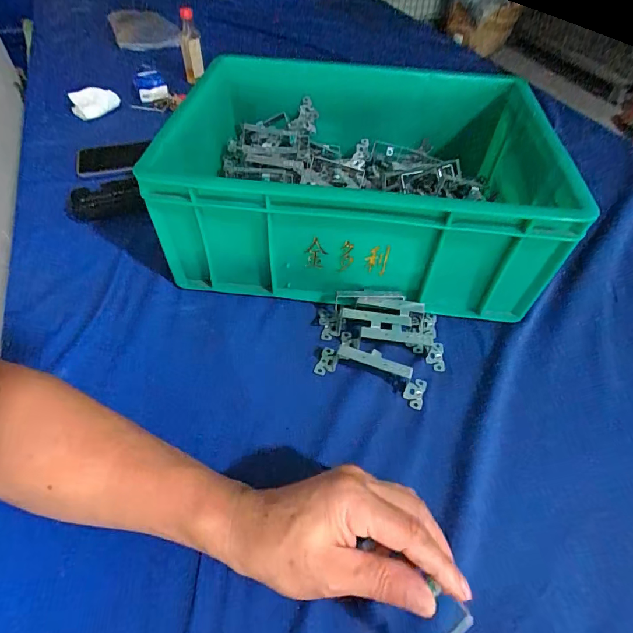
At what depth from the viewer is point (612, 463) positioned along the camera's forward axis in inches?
13.59

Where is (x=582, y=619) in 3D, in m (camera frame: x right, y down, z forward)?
(0.180, 0.204, 0.275)

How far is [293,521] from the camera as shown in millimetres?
243

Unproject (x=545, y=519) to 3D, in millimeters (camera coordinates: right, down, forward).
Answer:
(179, 159, 318)

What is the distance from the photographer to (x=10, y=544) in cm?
28.9

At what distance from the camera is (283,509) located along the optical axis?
0.823 feet

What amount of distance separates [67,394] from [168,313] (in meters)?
0.18

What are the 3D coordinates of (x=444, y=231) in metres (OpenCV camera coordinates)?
(0.114, -0.077, 0.357)

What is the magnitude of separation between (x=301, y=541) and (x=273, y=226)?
257mm

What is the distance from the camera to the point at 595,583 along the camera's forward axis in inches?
11.36

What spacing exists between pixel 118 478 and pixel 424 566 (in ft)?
0.66

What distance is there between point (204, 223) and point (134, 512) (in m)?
0.24

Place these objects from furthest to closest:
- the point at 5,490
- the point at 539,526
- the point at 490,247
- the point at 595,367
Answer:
the point at 595,367
the point at 490,247
the point at 539,526
the point at 5,490

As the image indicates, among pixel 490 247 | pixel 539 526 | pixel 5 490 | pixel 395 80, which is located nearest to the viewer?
pixel 5 490

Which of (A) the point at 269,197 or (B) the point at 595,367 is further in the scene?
(B) the point at 595,367

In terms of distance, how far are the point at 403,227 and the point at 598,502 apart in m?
0.27

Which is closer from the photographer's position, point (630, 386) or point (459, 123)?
point (630, 386)

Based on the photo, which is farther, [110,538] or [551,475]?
[551,475]

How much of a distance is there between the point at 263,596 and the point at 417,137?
58.5 cm

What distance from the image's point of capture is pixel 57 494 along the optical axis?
0.28m

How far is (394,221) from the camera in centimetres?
35.3

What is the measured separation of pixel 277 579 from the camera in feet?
0.79

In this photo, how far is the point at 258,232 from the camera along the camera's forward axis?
0.38 meters
